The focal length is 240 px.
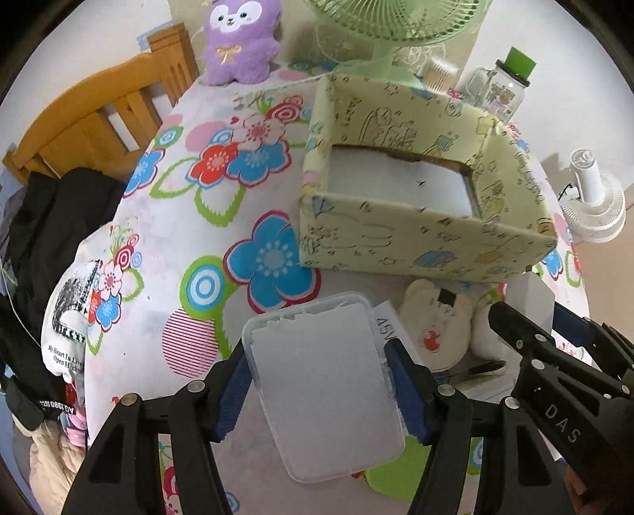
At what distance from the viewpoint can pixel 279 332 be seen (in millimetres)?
98

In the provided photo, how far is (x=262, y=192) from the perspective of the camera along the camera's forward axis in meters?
0.228

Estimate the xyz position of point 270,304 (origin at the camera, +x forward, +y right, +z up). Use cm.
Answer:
(19.4, -3.9, -2.3)

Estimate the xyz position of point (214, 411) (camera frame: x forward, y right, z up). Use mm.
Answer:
(64, -33, -43)

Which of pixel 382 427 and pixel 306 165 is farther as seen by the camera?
pixel 306 165

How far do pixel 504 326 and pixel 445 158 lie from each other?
0.679 ft

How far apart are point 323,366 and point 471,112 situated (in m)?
0.260

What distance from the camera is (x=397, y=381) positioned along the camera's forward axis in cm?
8.9

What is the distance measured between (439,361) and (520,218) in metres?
0.147

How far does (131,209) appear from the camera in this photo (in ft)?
0.714

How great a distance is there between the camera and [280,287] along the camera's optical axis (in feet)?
0.651

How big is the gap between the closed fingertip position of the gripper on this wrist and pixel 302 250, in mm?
69

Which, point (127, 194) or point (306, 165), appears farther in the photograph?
point (127, 194)

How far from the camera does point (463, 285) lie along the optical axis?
20.7cm

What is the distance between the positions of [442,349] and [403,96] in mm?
228

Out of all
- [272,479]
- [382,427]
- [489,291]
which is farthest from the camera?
[489,291]

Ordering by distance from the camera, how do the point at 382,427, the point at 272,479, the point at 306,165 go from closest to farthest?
the point at 382,427
the point at 306,165
the point at 272,479

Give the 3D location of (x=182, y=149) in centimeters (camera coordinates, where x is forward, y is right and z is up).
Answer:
(24.9, -17.8, 16.6)

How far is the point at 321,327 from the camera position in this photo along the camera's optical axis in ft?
0.325

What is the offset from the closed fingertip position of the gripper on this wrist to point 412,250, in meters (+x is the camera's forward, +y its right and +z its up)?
(0.018, 0.060, 0.052)

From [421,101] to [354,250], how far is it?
0.164m

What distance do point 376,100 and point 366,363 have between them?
215mm

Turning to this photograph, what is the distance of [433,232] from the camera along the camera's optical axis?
0.125 meters

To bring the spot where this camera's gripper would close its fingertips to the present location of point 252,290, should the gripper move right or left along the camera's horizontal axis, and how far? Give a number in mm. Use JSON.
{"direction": "left", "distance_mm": 55}

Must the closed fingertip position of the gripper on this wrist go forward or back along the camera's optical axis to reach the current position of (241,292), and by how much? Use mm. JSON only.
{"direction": "forward", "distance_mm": 65}

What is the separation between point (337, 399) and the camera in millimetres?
90
